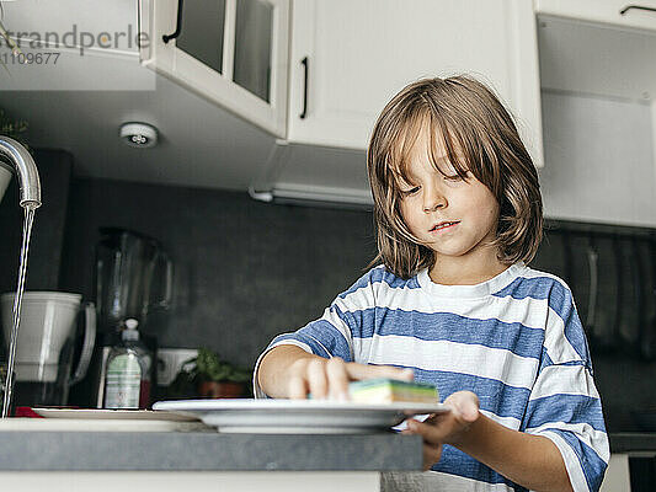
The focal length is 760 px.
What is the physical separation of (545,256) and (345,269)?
56cm

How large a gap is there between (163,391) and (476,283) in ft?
3.07

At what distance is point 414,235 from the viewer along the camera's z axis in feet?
3.21

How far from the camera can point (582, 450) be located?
0.73m

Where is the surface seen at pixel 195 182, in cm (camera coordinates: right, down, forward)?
(-32, -15, 184)

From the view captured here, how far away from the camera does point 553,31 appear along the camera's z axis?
1.81 metres

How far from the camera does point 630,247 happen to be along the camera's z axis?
2087 mm

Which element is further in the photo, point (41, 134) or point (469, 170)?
point (41, 134)

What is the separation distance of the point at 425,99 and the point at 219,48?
59 cm

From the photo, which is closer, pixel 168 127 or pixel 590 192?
pixel 168 127

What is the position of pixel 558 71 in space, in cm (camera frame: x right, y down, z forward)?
(61, -46, 200)

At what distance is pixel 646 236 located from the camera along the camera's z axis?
2.09 metres

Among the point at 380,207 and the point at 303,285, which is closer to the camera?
the point at 380,207

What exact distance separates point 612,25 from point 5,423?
65.7 inches

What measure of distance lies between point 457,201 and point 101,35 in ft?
2.12

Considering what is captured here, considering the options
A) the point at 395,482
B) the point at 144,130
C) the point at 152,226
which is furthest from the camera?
the point at 152,226

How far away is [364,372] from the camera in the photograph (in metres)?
0.54

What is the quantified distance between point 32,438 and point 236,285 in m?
1.37

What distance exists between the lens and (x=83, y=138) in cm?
160

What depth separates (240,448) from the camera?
460 mm

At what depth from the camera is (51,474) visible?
1.52 feet

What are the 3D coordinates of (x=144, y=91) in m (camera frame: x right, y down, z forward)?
(-0.33, -0.27, 1.35)

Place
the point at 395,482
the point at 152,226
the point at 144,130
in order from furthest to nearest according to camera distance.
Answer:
1. the point at 152,226
2. the point at 144,130
3. the point at 395,482
